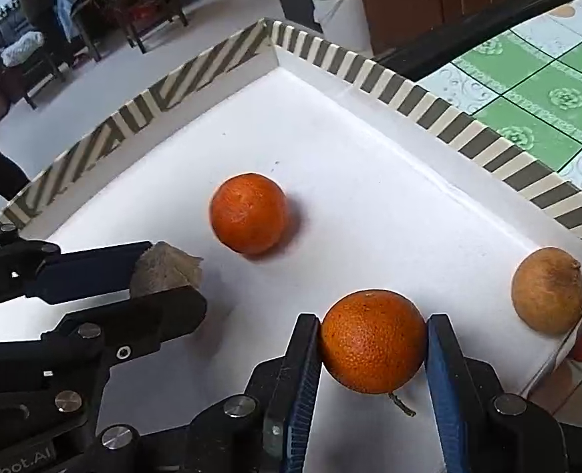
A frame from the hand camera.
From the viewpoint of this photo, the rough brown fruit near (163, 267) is 150 millimetres away.
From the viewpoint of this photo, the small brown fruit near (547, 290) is 107 millimetres away.
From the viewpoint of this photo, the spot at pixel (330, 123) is 205 millimetres away.
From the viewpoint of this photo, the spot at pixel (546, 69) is 201 millimetres away.
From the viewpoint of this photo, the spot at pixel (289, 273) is 165 millimetres away.
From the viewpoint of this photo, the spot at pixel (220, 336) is 159 millimetres away.
